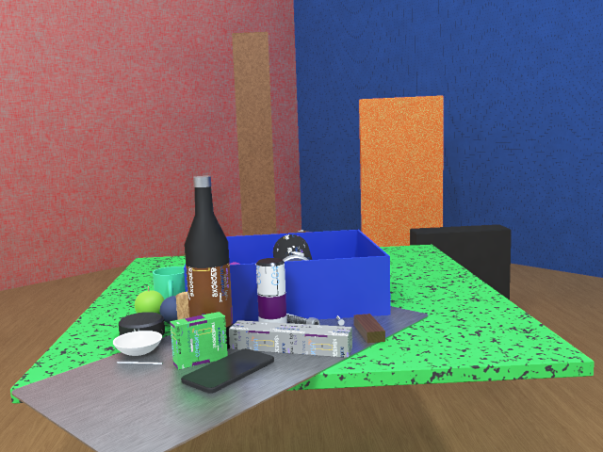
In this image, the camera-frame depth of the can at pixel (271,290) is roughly 1.079 m.
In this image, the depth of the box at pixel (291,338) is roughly 0.994 m.
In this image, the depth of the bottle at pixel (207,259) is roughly 0.985 m.
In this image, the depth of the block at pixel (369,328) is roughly 1.054 m.
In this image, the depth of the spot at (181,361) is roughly 0.945 m.
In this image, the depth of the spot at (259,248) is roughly 1.433 m.
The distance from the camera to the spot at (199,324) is 0.952 m.
